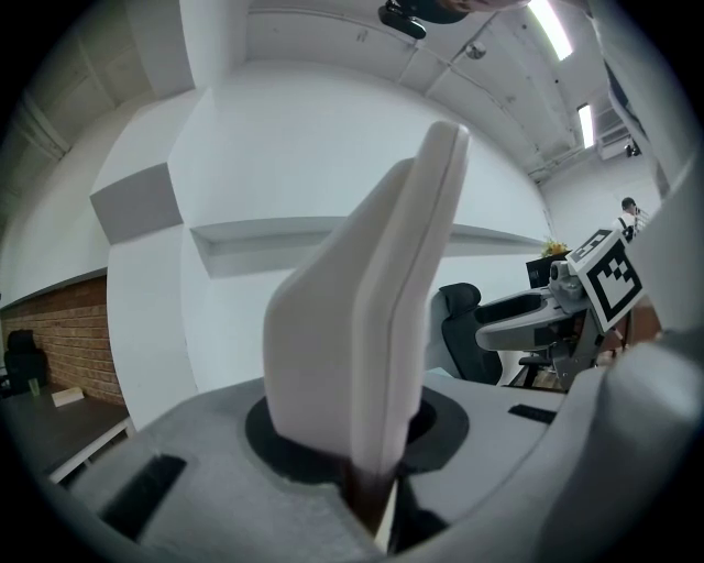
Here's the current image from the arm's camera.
**Question:** How far back from the lens is the point at x=469, y=225 (millimeters)? Leave out the unit.
**Answer:** 874

**Question:** Distance, the point at x=485, y=295 to the point at x=222, y=251 (millimeters)? Leave out the unit.
**Answer:** 1654

**Question:** How far off is the point at x=494, y=342 from whoever took this picture (millimeters)? Leave out the unit.
**Answer:** 133

